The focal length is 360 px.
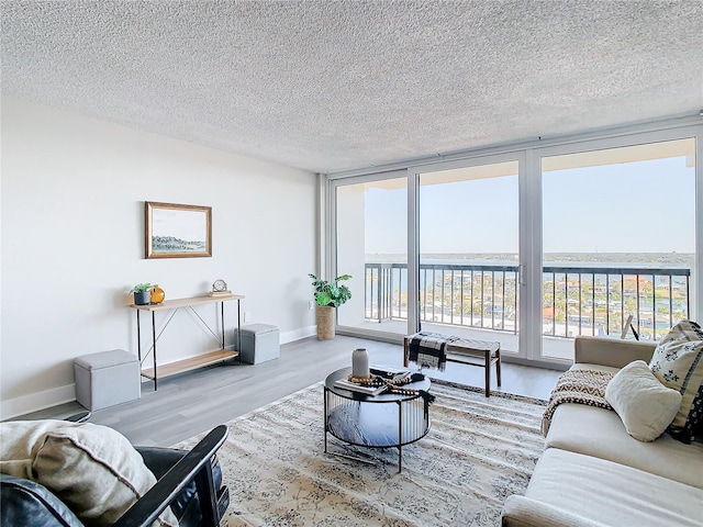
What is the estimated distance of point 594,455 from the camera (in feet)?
4.81

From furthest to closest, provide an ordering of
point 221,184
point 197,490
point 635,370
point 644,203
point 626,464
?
point 221,184
point 644,203
point 635,370
point 626,464
point 197,490

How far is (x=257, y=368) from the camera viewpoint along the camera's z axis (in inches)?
153

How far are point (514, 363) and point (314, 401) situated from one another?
2328 millimetres

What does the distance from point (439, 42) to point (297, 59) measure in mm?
846

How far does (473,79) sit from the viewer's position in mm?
2467

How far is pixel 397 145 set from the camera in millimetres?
4023

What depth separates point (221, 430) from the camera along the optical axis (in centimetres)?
125

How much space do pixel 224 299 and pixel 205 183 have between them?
4.31ft

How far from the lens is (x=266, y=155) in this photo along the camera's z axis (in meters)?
4.41

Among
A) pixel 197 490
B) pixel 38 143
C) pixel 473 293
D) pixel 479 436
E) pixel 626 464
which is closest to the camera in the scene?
pixel 197 490

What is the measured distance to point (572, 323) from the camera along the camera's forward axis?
423 centimetres

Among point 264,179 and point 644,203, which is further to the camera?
point 264,179

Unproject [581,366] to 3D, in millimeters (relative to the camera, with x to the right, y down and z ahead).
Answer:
(1563, 698, 2453)

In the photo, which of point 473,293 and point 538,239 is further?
point 473,293

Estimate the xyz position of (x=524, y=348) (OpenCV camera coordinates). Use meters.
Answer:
(1.89, 0.93, 3.94)

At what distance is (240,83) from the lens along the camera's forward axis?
8.23ft

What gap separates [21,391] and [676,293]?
19.1 feet

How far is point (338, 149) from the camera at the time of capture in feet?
13.8

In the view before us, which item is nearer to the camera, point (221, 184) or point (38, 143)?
point (38, 143)

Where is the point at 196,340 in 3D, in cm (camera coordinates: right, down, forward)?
(-170, 85, 395)

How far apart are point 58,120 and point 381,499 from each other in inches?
144

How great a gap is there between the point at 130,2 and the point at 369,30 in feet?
3.79
